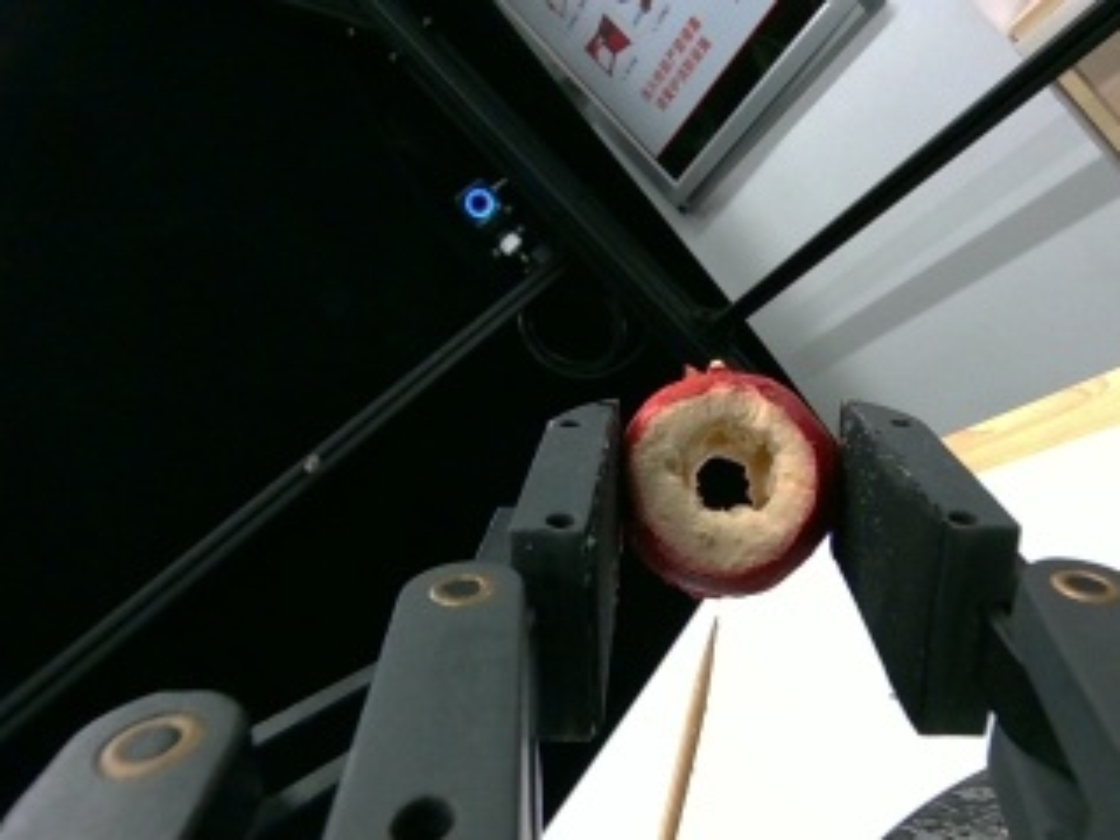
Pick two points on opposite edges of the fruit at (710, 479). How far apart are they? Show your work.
Real size ≈ 2.6 cm
Edges: (628, 479), (834, 479)
Size in pixels = 834 - 628 = 206 px
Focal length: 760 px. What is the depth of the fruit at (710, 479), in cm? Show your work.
Depth = focal length × real size / size in pixels = 760 × 2.6 / 206 = 9.6 cm
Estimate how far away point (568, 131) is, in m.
1.601
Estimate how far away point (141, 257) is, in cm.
125.2
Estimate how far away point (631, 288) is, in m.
1.565
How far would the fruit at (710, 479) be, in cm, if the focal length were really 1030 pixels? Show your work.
Depth = focal length × real size / size in pixels = 1030 × 2.6 / 206 = 13.0 cm
